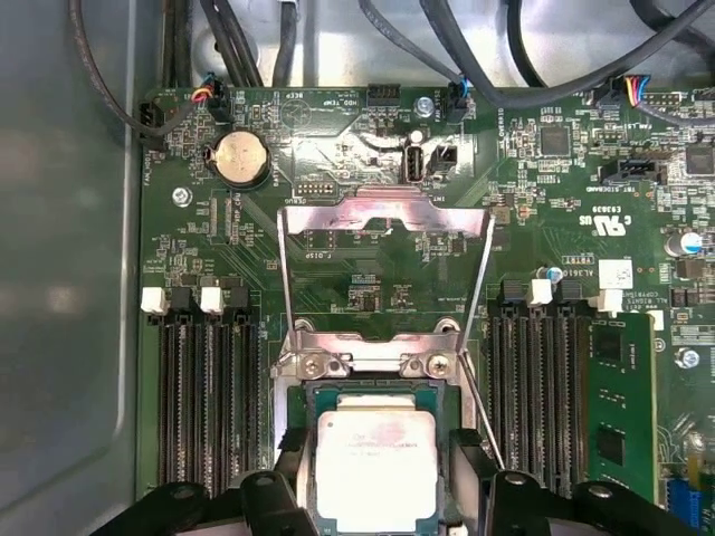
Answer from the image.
Point <678, 165> is how far from the camera? Use m. ~0.174 metres
Can you tell how far point <583, 246> is from the camera? Use m. ~0.172 metres
Say the depth of point <159, 67>. Use m. ~0.186 metres
Looking at this photo, what's the depth of point <568, 476>? Use m. ~0.164 metres
Distance of point <305, 216> from the lens? Use m. ~0.125 metres
What's the depth of point <675, 333> in this frame? Use m. ~0.170 metres
Depth reading at point <690, 385>? Use m. ~0.169 metres
